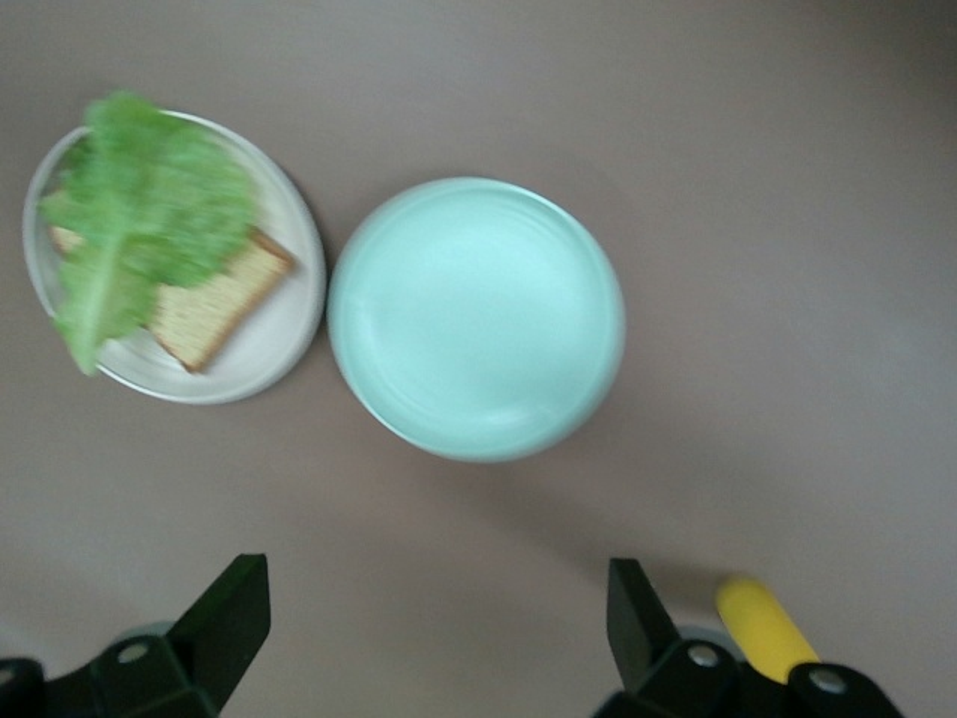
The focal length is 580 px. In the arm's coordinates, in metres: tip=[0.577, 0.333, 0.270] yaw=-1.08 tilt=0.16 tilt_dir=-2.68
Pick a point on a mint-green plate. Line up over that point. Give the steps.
Mint-green plate: pixel (476, 314)
Spot straight below the gripper: (464, 341)
Gap right in the image ≈ 0.009 m
Gap up in the image ≈ 0.020 m
Image right, in the arm's axes = (cos(yaw), sin(yaw)) = (cos(-1.08), sin(-1.08)) = (0.471, -0.882)
Image up, in the arm's axes = (-sin(yaw), cos(yaw)) = (0.882, 0.471)
Move = gap right × image right + gap up × image up = 0.009 × (0.471, -0.882) + 0.020 × (0.882, 0.471) = (0.022, 0.001) m
Goal = tip + move = (0.577, 0.333) + (0.022, 0.001) = (0.599, 0.334) m
Length of the move = √(0.022² + 0.001²) = 0.022 m
Lined up before moving (within 0.02 m)? 0.022 ≥ 0.02, so no
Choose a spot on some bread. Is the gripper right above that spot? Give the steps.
Bread: pixel (195, 320)
Spot straight below the gripper: (464, 341)
Gap right in the image ≈ -0.188 m
Gap up in the image ≈ 0.021 m
Image right, in the arm's axes = (cos(yaw), sin(yaw)) = (cos(-1.08), sin(-1.08)) = (0.471, -0.882)
Image up, in the arm's axes = (-sin(yaw), cos(yaw)) = (0.882, 0.471)
Move = gap right × image right + gap up × image up = -0.188 × (0.471, -0.882) + 0.021 × (0.882, 0.471) = (-0.070, 0.176) m
Goal = tip + move = (0.577, 0.333) + (-0.070, 0.176) = (0.507, 0.509) m
Length of the move = √((-0.070)² + 0.176²) = 0.189 m
Lined up (within 0.02 m)? 0.189 ≥ 0.02, so no
